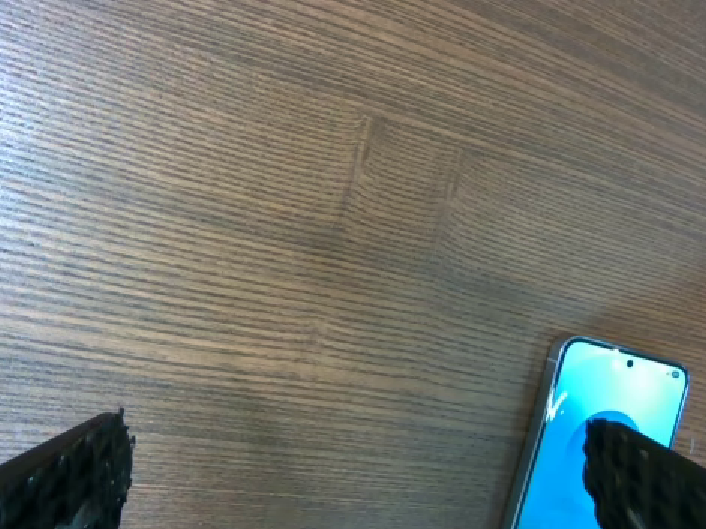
<question>Quick one: is the phone leftward of the tool tip? Write 1 for yes and 0 for no.</question>
<answer>0</answer>
<question>How far must you still advance to be level with the phone, in inches? Tell me briefly.</question>
<answer>Still 3.5 in.</answer>
